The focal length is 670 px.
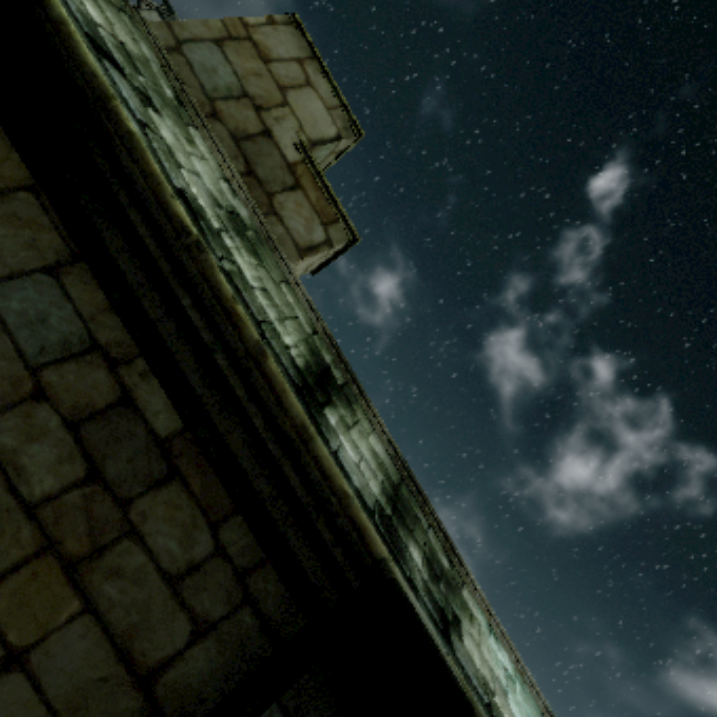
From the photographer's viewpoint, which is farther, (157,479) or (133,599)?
(157,479)

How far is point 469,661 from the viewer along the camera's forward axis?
419 centimetres

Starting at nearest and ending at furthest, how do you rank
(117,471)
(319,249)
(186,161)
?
(117,471) → (186,161) → (319,249)

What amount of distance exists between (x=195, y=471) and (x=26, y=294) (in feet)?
3.31

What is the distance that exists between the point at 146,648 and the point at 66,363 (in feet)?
3.97

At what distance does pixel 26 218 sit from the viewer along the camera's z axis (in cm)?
302

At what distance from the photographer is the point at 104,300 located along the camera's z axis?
3090 mm

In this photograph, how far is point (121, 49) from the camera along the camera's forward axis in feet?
15.2

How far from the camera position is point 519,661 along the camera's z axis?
18.1ft

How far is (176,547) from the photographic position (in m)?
2.87

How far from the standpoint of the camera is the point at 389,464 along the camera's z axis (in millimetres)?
5038

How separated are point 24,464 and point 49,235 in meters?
1.02

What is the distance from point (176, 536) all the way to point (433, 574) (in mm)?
2315

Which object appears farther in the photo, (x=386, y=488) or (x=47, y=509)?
(x=386, y=488)

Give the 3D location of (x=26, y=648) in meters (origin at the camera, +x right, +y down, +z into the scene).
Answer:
(-1.20, 1.06, 2.44)

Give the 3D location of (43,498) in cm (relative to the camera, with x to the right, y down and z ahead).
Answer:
(-122, 56, 266)

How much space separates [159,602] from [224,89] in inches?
184

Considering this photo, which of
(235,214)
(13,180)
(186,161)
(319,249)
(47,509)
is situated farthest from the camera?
(319,249)

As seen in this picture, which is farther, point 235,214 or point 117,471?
point 235,214

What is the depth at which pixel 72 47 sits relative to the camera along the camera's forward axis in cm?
315

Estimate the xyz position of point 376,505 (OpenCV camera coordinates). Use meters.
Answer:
(0.12, 0.94, 4.21)

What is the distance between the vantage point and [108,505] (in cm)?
278

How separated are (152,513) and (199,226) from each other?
5.68ft
